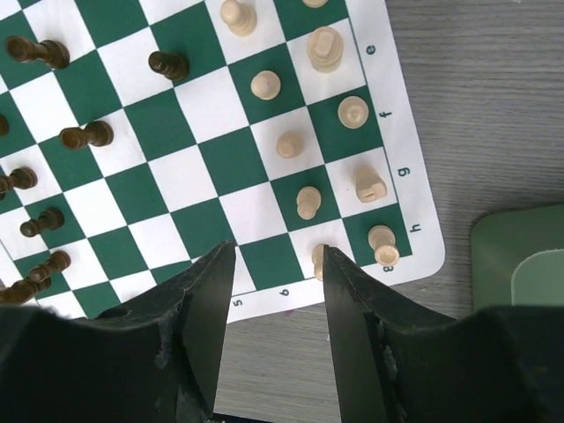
If I'm looking through this camera, how far away is point (434, 248)?
=> The distance between the camera and point (434, 248) comes out to 222 mm.
farther from camera: point (128, 183) than point (399, 24)?
=> Yes
Ranking point (315, 383) and point (292, 135) by distance from the camera, which comes out farther?
=> Measured from the camera, the farther of point (315, 383) and point (292, 135) is point (315, 383).
How far from point (315, 383) is point (128, 183)?
=> The distance from point (128, 183) to point (315, 383) is 207 mm.
the depth at point (332, 94)?
=> Point (332, 94) lies at roughly 201 mm from the camera.
